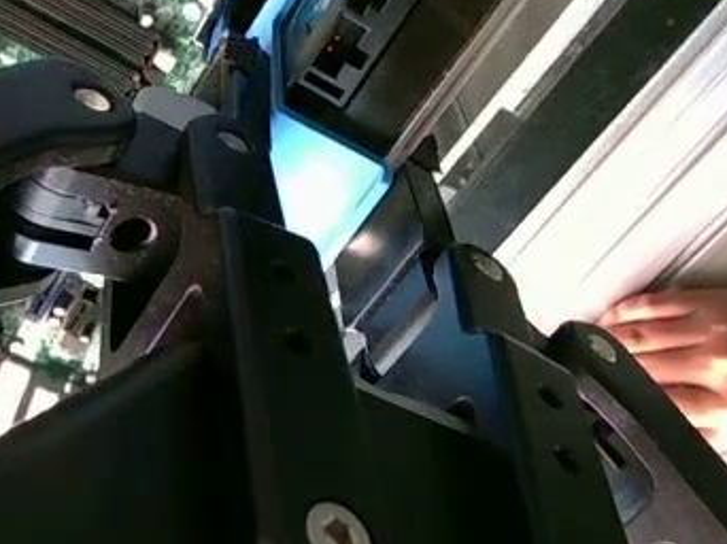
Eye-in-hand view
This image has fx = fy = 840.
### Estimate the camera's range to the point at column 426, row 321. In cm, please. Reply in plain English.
Depth: 12.4 cm.

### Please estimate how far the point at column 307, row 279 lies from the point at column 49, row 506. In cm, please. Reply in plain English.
Looks like 3.8 cm.

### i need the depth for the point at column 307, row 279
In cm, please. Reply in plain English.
The point at column 307, row 279 sits about 9.2 cm away.

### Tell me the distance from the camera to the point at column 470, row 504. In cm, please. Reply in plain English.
Roughly 8.6 cm.

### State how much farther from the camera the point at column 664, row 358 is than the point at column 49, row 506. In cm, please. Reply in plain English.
My estimate is 39.1 cm.

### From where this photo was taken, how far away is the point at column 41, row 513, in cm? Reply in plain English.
Roughly 6.2 cm from the viewpoint.

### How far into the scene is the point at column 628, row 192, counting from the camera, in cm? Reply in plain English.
Its depth is about 43.7 cm.

